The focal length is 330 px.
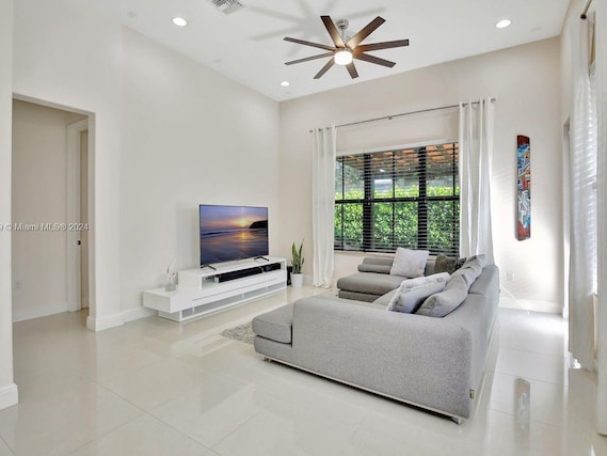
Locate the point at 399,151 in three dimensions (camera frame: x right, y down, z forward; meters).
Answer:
(1.54, -1.23, 5.27)

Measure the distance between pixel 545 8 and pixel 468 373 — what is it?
3.99 m

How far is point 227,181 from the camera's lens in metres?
5.24

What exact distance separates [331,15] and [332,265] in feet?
12.1

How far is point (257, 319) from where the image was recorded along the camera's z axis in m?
2.77

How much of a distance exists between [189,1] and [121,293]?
328 cm

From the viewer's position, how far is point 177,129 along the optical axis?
446 centimetres

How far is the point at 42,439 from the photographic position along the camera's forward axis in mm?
1775

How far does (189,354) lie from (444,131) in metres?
4.50

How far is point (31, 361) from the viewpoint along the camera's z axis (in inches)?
108

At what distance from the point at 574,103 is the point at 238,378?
141 inches

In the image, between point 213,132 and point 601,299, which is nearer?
point 601,299

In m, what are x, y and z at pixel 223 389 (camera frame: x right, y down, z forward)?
(-0.57, 1.15, 2.33)

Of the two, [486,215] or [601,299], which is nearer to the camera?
[601,299]

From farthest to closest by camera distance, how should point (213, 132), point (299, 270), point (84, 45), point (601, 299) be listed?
point (299, 270)
point (213, 132)
point (84, 45)
point (601, 299)

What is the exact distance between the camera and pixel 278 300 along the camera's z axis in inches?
190

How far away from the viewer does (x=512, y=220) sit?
446cm

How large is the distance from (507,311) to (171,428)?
4211 millimetres

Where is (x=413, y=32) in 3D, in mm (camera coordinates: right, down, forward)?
(1336, -2381, 4006)

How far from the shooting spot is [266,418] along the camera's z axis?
199cm

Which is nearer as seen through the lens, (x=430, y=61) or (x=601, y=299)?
(x=601, y=299)

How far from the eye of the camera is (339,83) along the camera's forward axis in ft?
18.2

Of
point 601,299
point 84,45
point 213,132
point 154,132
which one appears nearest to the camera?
point 601,299
